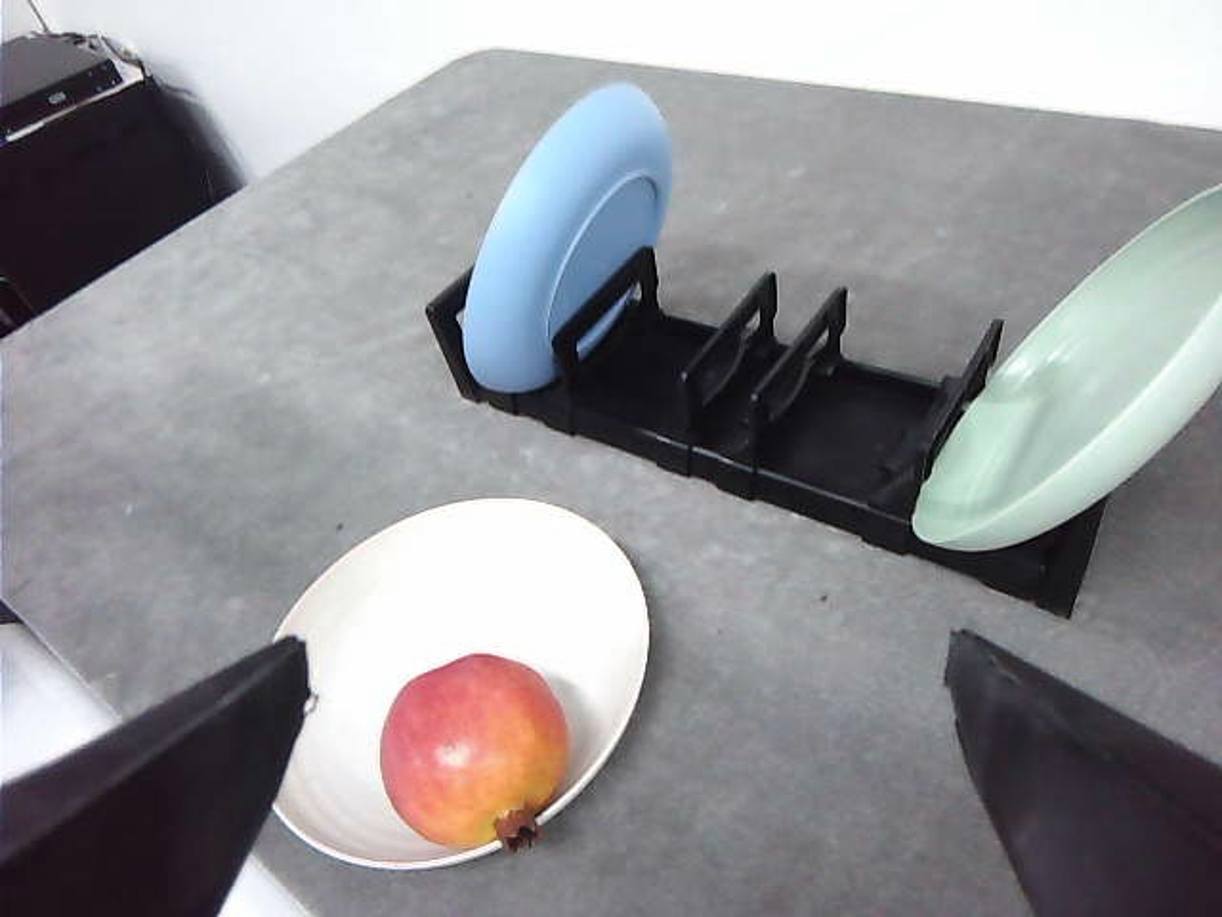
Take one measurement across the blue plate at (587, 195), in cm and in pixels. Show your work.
True size ≈ 18.5 cm
Opposite edges: (467, 365), (658, 109)
Size in pixels = √((658 - 467)² + (365 - 109)²) = 319 px
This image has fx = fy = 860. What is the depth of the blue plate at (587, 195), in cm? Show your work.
Distance from the camera = focal length · true size / size in pixels = 860 · 18.5 / 319 = 49.9 cm
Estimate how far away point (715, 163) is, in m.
0.775
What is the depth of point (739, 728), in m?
0.404
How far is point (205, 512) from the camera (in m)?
0.577
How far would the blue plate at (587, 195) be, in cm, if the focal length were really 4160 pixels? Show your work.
Distance from the camera = focal length · true size / size in pixels = 4160 · 18.5 / 319 = 241.3 cm
